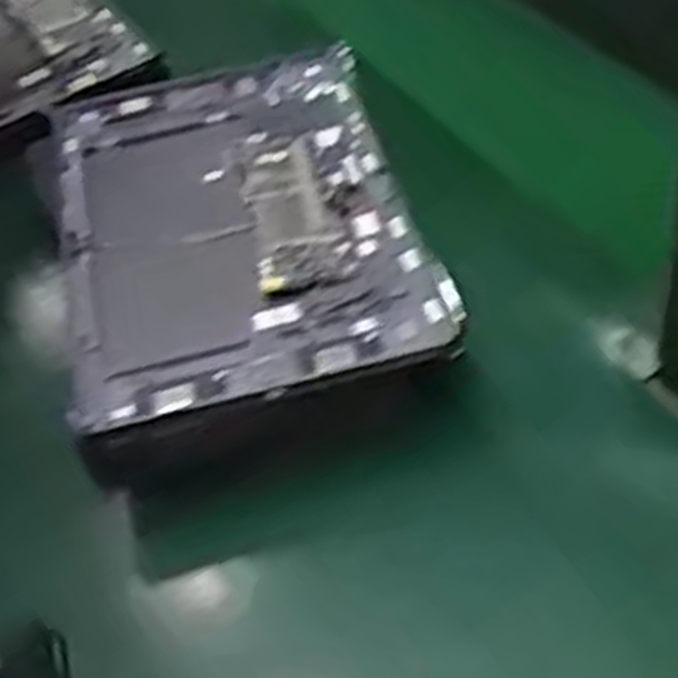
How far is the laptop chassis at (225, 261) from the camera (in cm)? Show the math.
Edges: (72, 383), (462, 298)
Physical size ≈ 20.3 cm
Size in the image = √((462 − 72)² + (383 − 298)²) = 399 px
Focal length ≈ 1120 px
Depth = focal length × physical size ÷ size in the image = 1120 × 20.3 ÷ 399 = 57.0 cm
